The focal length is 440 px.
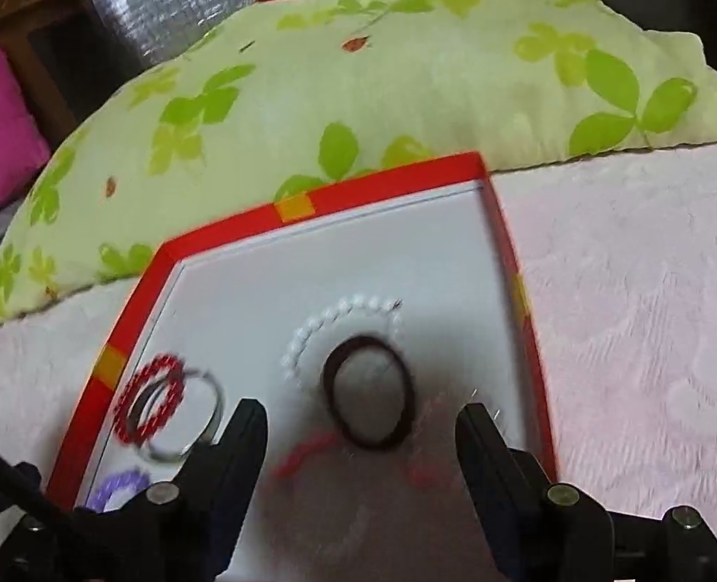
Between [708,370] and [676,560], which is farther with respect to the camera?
[708,370]

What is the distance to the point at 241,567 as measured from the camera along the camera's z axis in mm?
162

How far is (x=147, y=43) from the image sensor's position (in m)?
0.797

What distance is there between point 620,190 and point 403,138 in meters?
0.153

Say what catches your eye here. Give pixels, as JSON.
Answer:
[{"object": "brown hair tie", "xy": [368, 391]}, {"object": "white bead bracelet", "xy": [321, 331]}]

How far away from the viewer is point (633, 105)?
23.6 centimetres

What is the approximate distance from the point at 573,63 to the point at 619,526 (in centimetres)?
28.3

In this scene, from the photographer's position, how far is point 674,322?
0.580 ft

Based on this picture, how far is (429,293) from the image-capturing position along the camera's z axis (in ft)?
0.779

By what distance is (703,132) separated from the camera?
237 millimetres

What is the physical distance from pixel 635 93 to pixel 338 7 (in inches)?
14.57

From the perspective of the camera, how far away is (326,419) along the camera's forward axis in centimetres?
20.3

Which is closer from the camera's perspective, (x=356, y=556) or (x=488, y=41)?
(x=356, y=556)

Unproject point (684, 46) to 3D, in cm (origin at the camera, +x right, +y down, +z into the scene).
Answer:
(24.6, -18.5, 22.4)

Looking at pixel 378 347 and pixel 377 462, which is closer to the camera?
pixel 377 462

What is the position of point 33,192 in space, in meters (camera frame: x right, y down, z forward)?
(-0.439, -0.134, 0.464)

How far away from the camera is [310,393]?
0.217m

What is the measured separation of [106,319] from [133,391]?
13.7 cm
